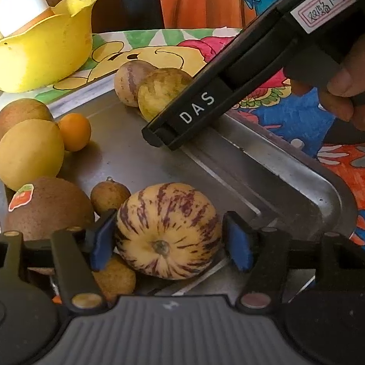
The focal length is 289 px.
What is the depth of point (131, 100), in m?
0.28
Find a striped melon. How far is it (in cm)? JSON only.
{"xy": [167, 229], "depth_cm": 12.1}
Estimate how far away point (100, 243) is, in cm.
10.8
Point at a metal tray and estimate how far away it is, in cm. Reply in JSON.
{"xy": [293, 184], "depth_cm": 18.3}
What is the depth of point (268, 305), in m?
0.06
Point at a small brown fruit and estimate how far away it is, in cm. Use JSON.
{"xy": [109, 196], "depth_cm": 17.6}
